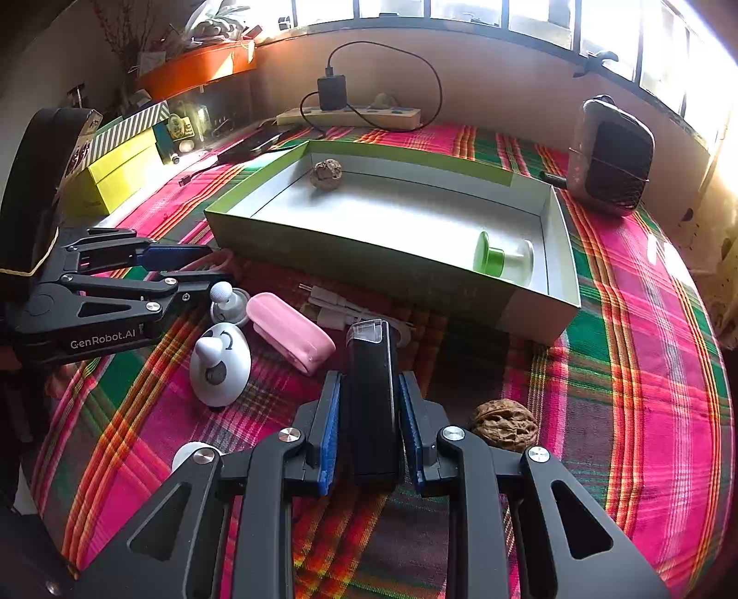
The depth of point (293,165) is 0.25 metres.
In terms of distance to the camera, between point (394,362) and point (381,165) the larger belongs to point (381,165).
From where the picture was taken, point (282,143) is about 0.36 metres away.
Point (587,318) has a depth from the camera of 0.15 metres.
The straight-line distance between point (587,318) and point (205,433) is 0.23 metres.
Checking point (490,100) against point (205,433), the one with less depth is point (205,433).
